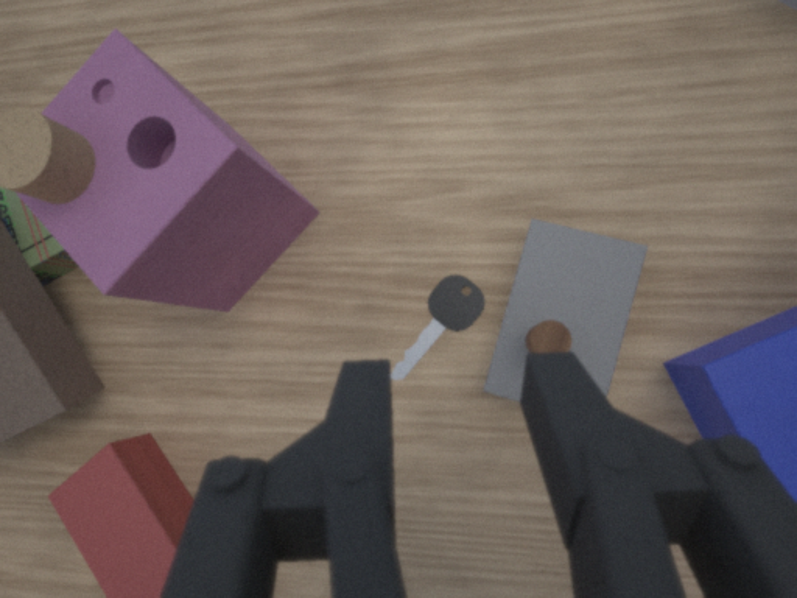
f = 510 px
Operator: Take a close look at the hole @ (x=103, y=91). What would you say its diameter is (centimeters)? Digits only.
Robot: 1
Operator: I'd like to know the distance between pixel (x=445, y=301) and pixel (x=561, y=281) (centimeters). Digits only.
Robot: 5
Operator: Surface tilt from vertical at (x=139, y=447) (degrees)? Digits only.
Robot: 0
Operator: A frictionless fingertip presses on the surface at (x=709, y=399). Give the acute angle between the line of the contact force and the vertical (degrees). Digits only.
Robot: 90
